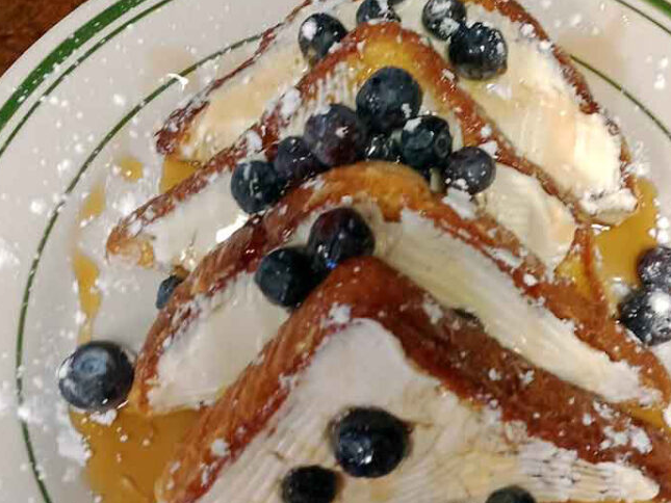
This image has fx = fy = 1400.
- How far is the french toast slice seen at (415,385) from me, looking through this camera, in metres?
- That's 0.332 metres.
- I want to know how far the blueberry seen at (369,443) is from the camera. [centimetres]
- The camera is 32.8 centimetres from the blueberry seen at (369,443).
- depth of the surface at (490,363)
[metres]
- Around 0.340 metres.
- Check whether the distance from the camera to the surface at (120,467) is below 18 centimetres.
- No
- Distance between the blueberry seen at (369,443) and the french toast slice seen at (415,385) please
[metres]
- I'd say 0.018 metres.
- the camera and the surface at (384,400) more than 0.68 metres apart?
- No
